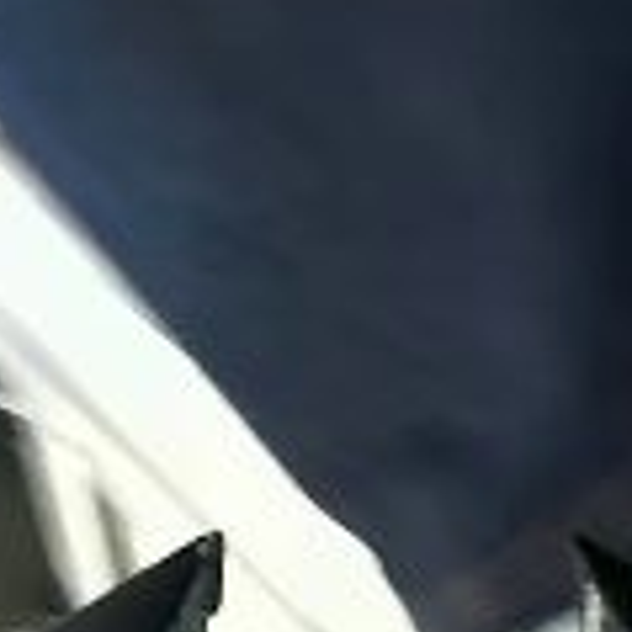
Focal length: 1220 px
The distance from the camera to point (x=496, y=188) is seven inches.
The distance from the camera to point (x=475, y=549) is nine inches.
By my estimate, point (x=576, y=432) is seven inches from the camera.
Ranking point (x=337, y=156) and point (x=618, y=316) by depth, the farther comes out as point (x=337, y=156).
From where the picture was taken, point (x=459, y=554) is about nine inches away.
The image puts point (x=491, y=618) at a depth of nine inches.
